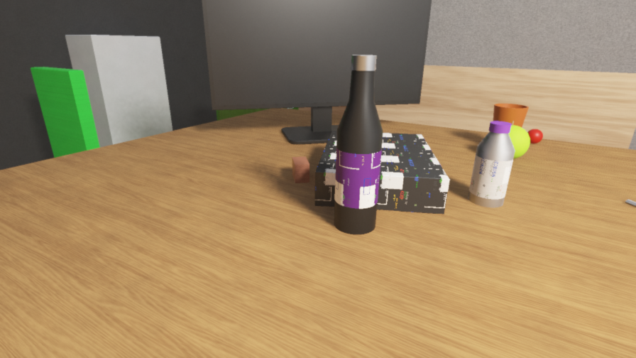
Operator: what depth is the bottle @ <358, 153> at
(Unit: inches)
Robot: Approx. 17.3 in.
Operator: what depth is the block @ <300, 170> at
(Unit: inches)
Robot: Approx. 25.5 in.
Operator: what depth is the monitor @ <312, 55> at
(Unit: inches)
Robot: Approx. 35.9 in.
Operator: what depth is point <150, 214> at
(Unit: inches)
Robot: Approx. 20.8 in.
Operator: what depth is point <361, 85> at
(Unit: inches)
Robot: Approx. 16.7 in.
